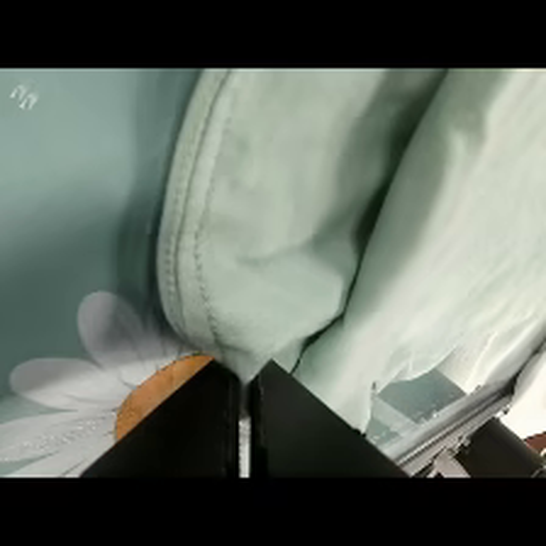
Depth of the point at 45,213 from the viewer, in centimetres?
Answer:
10.5 centimetres
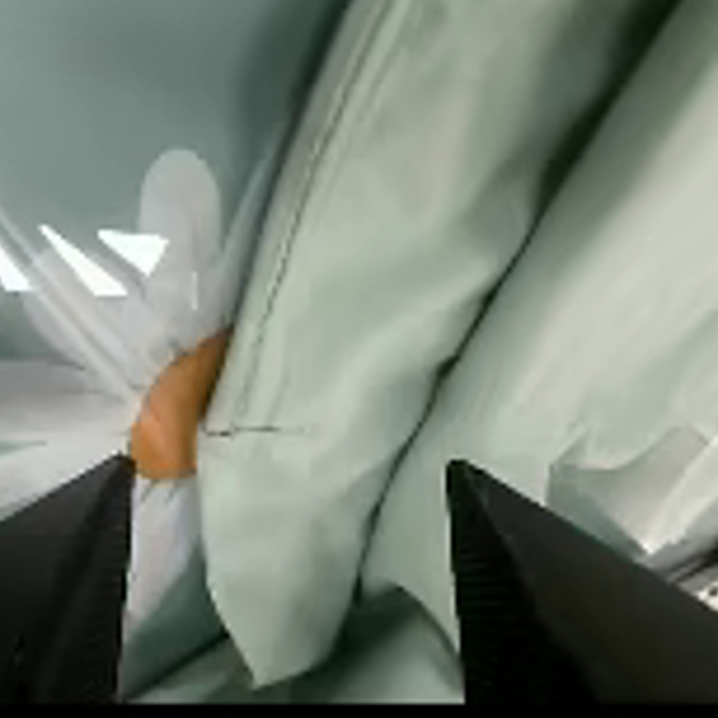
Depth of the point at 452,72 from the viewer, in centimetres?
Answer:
18.2 centimetres
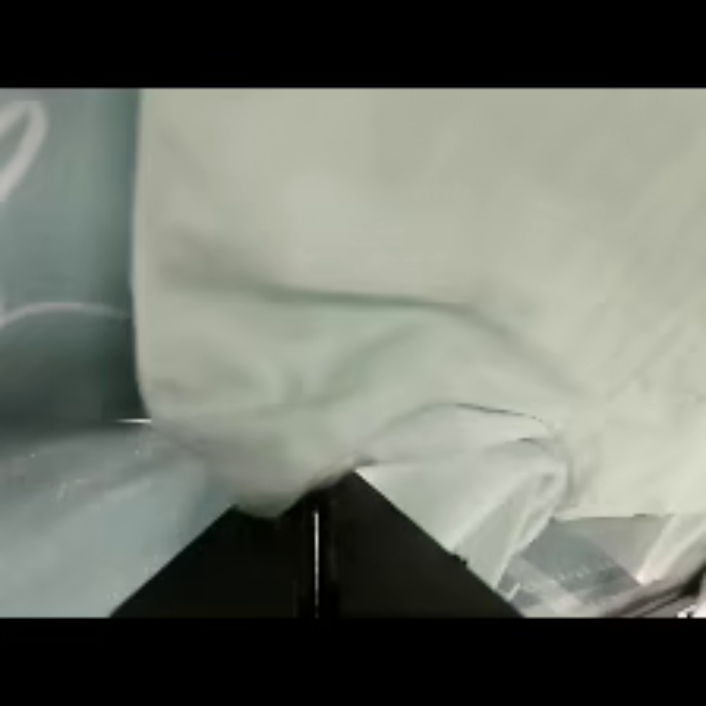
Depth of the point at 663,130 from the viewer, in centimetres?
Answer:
20.6 centimetres
